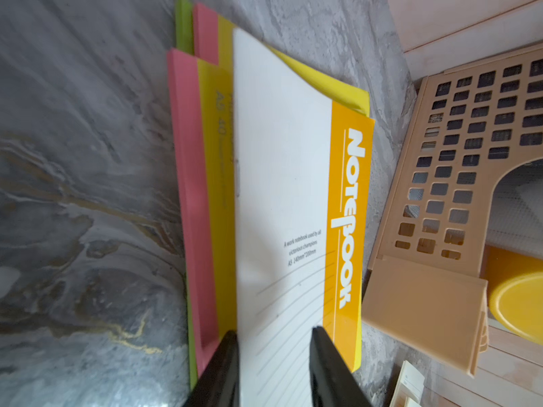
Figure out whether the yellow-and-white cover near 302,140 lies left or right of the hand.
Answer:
Right
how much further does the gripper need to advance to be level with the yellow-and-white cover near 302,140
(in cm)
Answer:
5.0 centimetres
